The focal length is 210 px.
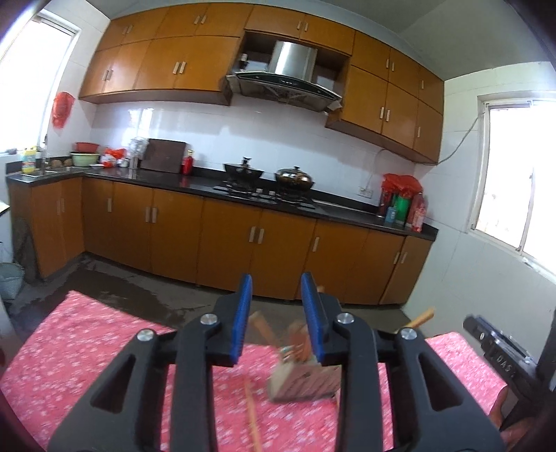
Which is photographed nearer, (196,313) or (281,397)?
(281,397)

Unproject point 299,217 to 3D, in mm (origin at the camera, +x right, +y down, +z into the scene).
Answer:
(145, -62, 1391)

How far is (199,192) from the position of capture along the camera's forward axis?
129.0cm

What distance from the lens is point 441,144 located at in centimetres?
150.7

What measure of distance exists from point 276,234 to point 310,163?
2.712 ft

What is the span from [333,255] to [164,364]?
150.7cm

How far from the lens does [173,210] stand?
130.1 cm

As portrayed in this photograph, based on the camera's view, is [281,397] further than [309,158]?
No

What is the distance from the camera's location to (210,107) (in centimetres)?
163.9

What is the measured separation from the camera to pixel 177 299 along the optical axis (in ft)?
4.369

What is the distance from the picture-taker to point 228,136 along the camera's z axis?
1.726m

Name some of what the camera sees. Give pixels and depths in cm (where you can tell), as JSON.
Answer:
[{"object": "red flowered tablecloth", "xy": [87, 348]}, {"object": "perforated utensil holder", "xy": [306, 381], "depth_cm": 25.6}]

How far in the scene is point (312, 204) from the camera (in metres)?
1.614

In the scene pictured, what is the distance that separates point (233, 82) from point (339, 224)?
1313 millimetres

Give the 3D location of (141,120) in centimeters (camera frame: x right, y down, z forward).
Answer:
(-132.6, -104.2, 159.4)

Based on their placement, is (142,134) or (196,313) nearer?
(196,313)

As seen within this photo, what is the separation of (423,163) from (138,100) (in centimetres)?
297.1

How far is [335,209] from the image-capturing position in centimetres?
168.7
